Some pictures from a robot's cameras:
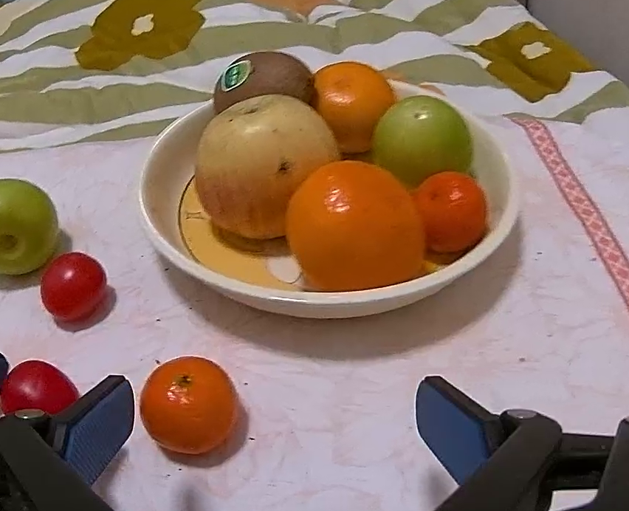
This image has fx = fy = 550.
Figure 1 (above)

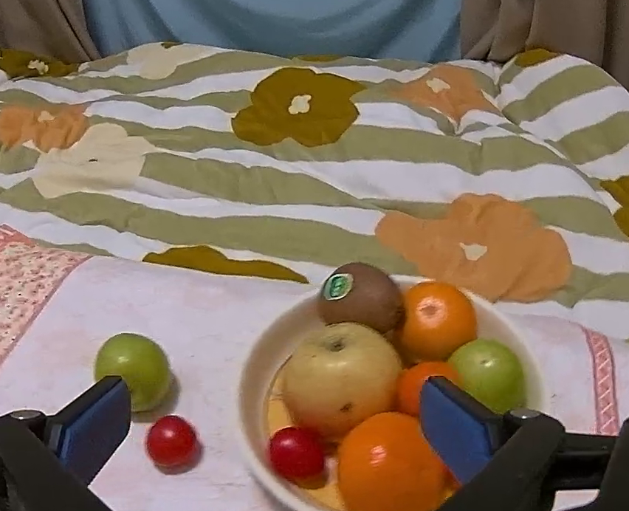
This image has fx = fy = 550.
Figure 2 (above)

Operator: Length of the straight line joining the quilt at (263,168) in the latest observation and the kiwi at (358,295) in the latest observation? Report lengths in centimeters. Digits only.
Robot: 60.9
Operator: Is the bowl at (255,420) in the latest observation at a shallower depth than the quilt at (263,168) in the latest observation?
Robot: Yes.
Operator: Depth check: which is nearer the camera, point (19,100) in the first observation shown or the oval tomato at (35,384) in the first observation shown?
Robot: oval tomato at (35,384) in the first observation shown
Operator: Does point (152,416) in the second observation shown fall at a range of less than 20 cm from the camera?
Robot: No.
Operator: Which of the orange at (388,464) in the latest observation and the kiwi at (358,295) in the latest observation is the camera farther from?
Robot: kiwi
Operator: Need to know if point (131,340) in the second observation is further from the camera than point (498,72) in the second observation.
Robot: No.
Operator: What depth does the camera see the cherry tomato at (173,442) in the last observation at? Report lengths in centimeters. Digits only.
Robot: 31.4
